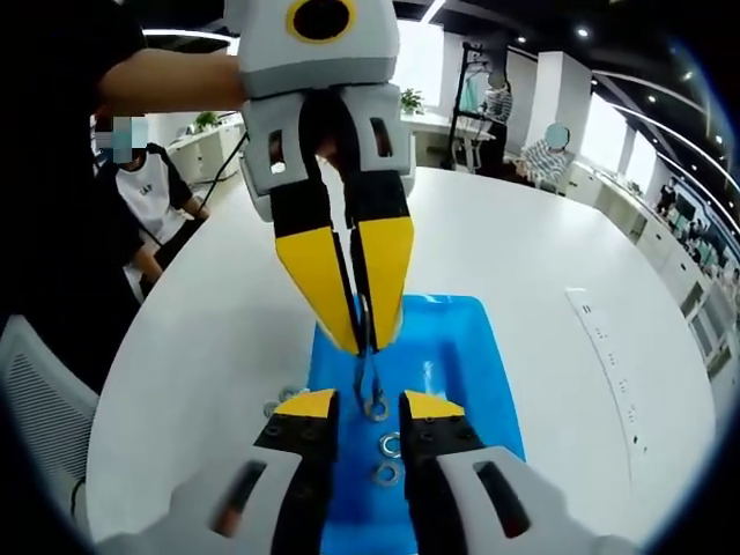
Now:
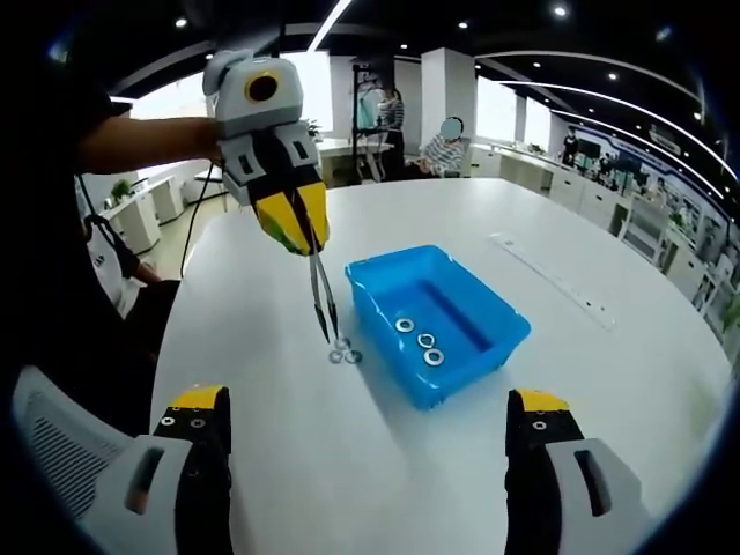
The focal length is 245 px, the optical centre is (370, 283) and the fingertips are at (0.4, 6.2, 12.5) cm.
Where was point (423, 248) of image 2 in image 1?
[466, 299]
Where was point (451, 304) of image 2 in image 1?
[459, 386]
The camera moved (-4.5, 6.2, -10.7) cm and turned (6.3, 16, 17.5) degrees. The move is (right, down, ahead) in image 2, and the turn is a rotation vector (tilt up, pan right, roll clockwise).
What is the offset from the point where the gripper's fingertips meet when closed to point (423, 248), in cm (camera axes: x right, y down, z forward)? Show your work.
Same point in image 1: (466, 299)
Lens distortion: small
Corrected for the turn = (466, 299) rotated by (-6.3, -16, -17.5) degrees = (399, 306)
Parallax in y = 306 - 248 = 58 px
Pixels from centre = 306 - 283 = 23 px
Depth = (focal length · move down - pixels from centre · move ahead) / parallax = (245 · 6.2 - 23 · (-10.7)) / 58 = (1519 - (-246.1)) / 58 = 1765.1 / 58 = 30.4 cm
Right of the camera ≈ 6.7 cm
Down from the camera ≈ -4.5 cm
Offset = (right, down, depth) - fingertips = (6.7, -4.5, 30.4) - (0.4, 6.2, 12.5) = (6.3, -10.7, 17.9) cm
Is that point where the fingertips would close? no
